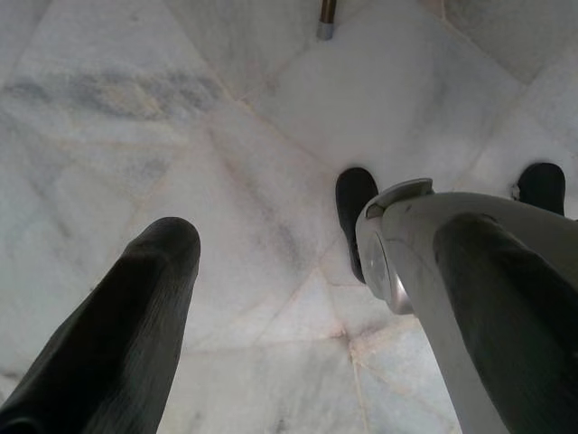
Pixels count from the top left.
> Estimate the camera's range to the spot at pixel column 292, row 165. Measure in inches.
23.2 inches
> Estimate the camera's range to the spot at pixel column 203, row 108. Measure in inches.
23.1 inches
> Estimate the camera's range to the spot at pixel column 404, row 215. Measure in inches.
8.4 inches
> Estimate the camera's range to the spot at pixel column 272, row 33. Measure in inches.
22.3 inches
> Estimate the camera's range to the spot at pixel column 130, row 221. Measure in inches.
24.3 inches
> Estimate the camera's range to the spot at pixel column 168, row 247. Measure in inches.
3.3 inches
